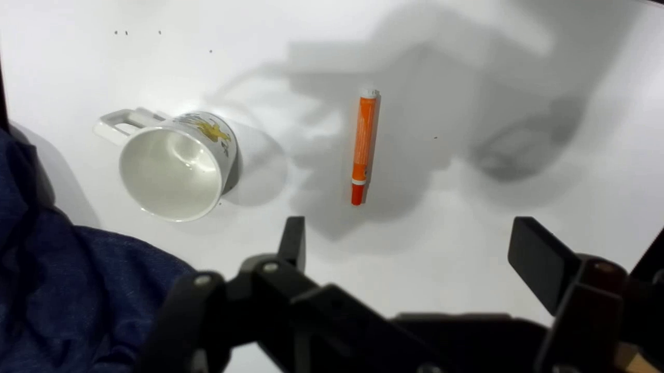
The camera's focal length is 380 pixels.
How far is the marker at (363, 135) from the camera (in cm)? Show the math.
Actual span ≈ 12.8 cm
Endpoints: (353, 204), (370, 89)
Span in the image = √((370 - 353)² + (204 - 89)²) = 116 px
Distance = focal length · actual span / span in the image = 380 · 12.8 / 116 = 41.9 cm
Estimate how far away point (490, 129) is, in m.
0.41
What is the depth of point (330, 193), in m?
0.44
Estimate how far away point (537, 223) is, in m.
0.14
